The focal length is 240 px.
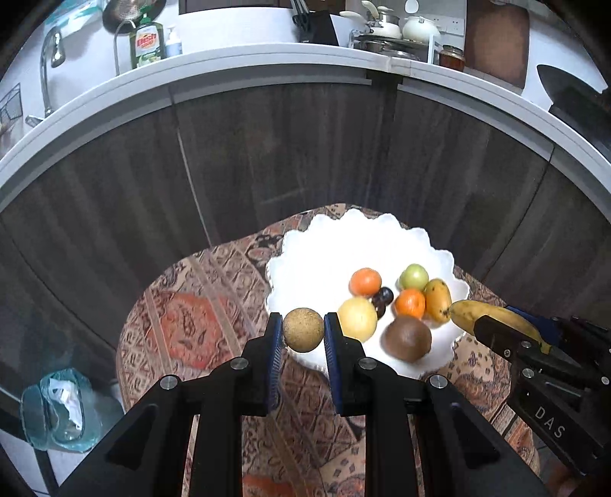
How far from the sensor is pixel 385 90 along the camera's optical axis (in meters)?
0.411

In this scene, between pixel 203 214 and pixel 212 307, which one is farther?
pixel 203 214

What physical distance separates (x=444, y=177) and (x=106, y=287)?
74.7cm

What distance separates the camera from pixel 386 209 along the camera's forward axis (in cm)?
59.8

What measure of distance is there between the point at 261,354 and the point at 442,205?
1.626ft

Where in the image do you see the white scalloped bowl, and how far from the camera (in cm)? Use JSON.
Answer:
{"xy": [306, 264], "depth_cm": 35.4}

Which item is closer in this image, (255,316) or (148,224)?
(255,316)

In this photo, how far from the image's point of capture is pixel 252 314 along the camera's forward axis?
329 millimetres

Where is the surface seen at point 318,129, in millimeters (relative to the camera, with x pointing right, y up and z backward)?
(31, 260, -420)

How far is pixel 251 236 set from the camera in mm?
444

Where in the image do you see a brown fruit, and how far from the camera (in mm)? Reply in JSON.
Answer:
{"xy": [408, 338], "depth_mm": 249}

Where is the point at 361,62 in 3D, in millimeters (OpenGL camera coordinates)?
(114, 384, -327)

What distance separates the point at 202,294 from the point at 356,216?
11.17 inches

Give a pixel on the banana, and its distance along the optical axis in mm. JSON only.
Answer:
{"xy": [497, 317], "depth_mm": 115}

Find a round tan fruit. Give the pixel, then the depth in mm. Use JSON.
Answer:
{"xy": [303, 329], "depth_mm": 108}

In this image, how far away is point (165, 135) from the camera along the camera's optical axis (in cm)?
27.9

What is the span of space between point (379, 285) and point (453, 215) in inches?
10.32

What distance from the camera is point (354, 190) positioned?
1.970 ft

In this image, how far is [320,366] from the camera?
0.743 feet

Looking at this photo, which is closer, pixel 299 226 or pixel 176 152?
pixel 176 152

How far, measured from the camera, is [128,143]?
0.248 metres

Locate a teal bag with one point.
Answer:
[57,409]
